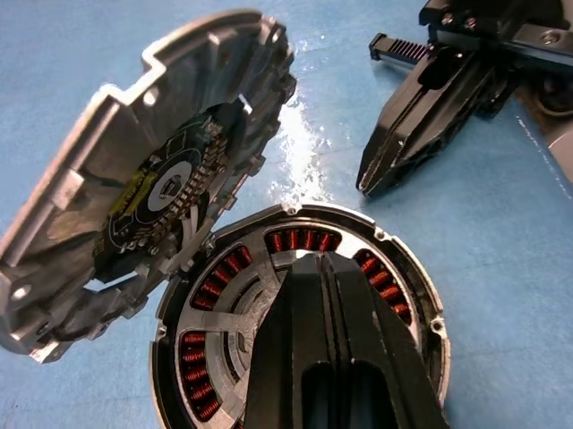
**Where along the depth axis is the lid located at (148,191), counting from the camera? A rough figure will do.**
8 cm

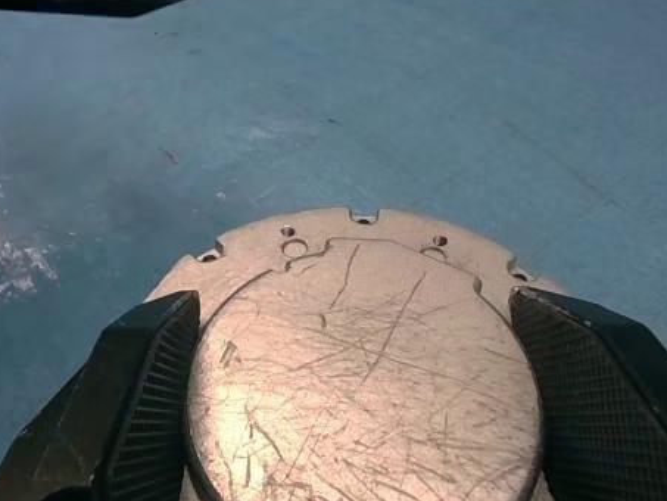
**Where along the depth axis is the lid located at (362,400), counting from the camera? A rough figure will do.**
9 cm

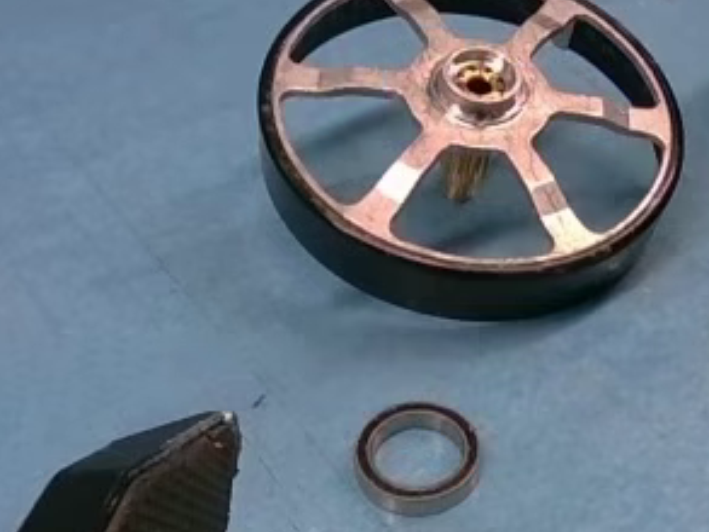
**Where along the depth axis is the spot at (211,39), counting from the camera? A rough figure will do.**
27 cm

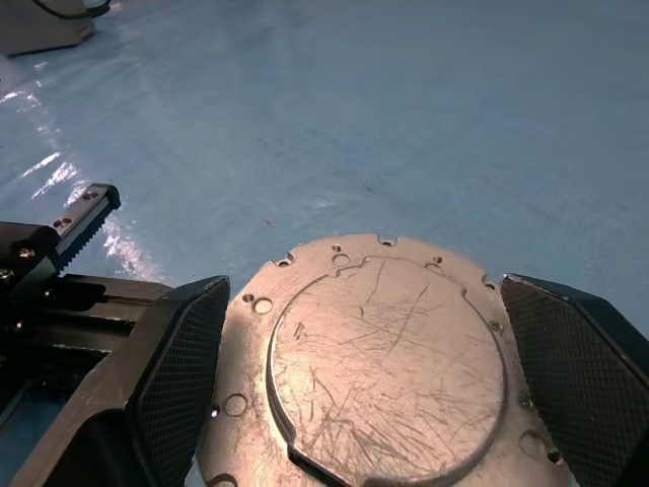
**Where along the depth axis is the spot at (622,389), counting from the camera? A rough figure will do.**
6 cm

